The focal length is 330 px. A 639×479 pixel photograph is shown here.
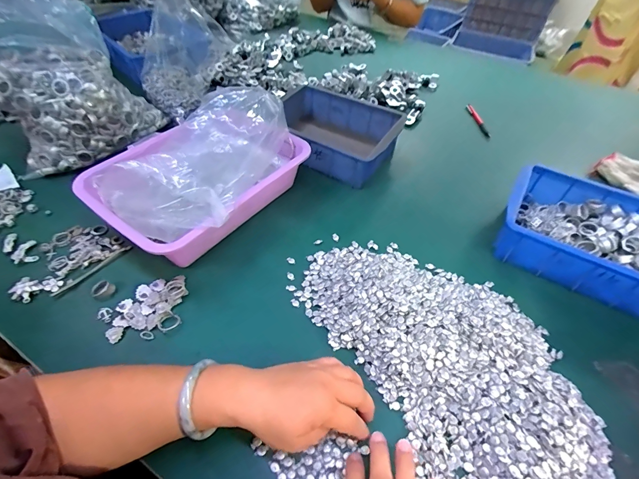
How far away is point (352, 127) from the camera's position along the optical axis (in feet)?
2.270

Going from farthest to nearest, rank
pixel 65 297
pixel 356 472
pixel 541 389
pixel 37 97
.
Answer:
pixel 37 97, pixel 65 297, pixel 541 389, pixel 356 472

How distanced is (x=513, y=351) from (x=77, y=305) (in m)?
0.531

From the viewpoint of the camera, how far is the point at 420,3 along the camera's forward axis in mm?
1158

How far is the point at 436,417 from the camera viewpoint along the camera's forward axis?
13.83 inches

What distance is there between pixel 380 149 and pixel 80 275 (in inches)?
19.26

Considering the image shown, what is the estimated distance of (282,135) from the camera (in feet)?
1.794

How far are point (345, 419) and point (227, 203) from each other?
0.925 feet

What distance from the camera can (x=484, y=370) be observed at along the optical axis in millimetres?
373

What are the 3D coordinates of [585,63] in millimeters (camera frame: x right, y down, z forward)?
(1447, -958, 1821)

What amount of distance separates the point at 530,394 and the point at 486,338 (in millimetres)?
67

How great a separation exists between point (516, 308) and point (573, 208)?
0.675ft

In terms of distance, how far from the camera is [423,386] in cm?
37.0

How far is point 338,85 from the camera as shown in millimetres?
756

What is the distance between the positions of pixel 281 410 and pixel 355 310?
0.158 m

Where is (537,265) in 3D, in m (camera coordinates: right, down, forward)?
(0.307, 0.036, 0.470)

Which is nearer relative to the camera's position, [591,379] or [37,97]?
[591,379]

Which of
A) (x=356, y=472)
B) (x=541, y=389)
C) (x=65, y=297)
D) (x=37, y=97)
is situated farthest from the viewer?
(x=37, y=97)

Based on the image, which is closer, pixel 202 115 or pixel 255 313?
pixel 255 313

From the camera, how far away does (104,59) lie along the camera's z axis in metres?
0.545

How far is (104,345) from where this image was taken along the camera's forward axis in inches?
15.63

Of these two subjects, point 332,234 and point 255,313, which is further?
point 332,234

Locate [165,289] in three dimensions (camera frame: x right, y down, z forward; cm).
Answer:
(-20.1, 6.6, 43.8)
